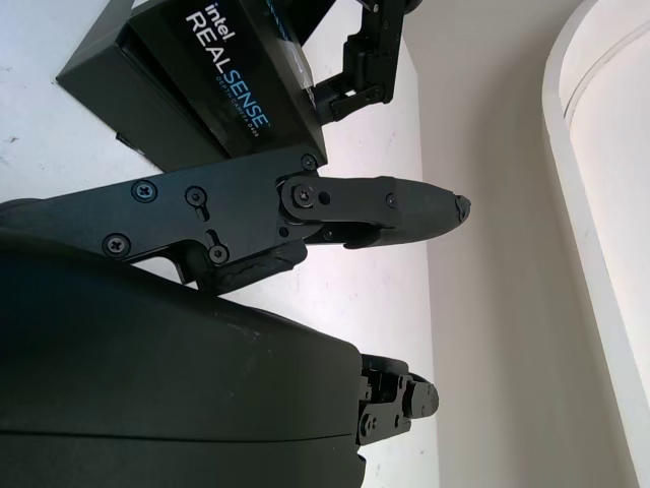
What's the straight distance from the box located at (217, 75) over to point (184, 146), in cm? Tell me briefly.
Just about 4.3 centimetres.
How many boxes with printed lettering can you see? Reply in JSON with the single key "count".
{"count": 1}
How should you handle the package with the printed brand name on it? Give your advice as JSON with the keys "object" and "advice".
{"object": "Intel RealSense box", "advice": "Grip it gently by its sides, avoid crushing the cardboard, and don't drop it, as there may be a delicate camera inside."}
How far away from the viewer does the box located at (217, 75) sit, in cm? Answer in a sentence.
That's 15.5 centimetres.
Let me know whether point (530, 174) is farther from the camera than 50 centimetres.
yes
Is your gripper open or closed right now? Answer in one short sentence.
My gripper is open, with its fingers spread apart.
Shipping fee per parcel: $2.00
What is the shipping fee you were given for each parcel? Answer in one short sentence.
The shipping fee is $2.00 per parcel.
